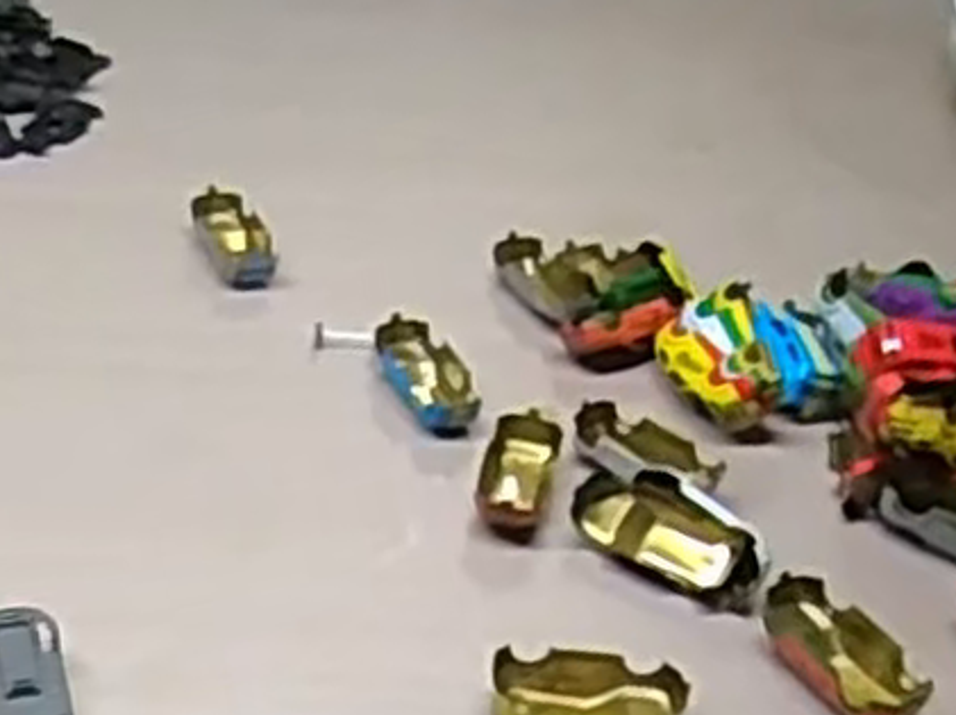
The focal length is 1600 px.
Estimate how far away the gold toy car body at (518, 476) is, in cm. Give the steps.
Edge pixels: (531, 408), (502, 538)
True span ≈ 5.3 cm
Apparent span = sqrt((531 - 502)^2 + (538 - 408)^2) = 133 px
Depth = focal length * true span / apparent span = 1600 * 5.3 / 133 = 63.8 cm
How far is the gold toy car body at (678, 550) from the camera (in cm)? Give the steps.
Edge pixels: (577, 487), (762, 579)
True span ≈ 7.9 cm
Apparent span = sqrt((762 - 577)^2 + (579 - 487)^2) = 207 px
Depth = focal length * true span / apparent span = 1600 * 7.9 / 207 = 61.1 cm
